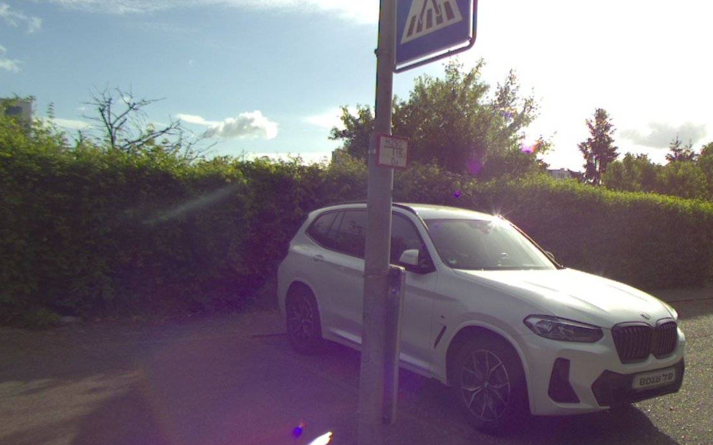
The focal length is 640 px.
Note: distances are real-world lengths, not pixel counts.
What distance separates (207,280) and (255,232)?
0.96m

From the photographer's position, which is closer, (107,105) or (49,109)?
(49,109)

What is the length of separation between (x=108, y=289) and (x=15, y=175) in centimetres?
163

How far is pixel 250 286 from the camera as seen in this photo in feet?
31.3

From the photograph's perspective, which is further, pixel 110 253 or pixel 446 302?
pixel 110 253

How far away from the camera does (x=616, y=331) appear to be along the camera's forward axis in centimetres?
431

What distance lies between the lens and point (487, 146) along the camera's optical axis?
14.2 metres

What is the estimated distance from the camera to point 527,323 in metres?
4.44

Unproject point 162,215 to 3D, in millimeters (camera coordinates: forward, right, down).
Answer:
(8542, -2507, -78)

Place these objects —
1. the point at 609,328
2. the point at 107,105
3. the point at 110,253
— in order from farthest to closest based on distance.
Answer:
the point at 107,105, the point at 110,253, the point at 609,328

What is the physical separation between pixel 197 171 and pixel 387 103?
6056 millimetres

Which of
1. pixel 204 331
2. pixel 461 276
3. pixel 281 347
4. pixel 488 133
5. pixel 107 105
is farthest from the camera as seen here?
pixel 107 105

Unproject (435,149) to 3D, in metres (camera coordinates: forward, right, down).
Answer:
(14.21, 1.79, -1.55)

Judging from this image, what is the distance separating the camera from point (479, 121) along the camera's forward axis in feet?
48.2

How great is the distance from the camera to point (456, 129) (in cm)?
1465

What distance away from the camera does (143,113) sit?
68.9 feet

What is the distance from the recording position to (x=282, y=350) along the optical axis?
7.15m

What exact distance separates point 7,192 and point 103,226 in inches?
42.6

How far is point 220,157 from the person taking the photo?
10.5 metres

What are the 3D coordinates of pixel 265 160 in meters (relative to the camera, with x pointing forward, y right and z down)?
(9.94, -1.37, -0.90)

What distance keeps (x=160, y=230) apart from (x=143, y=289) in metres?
0.77

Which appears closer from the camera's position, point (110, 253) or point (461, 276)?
point (461, 276)

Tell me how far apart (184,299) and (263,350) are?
246 cm
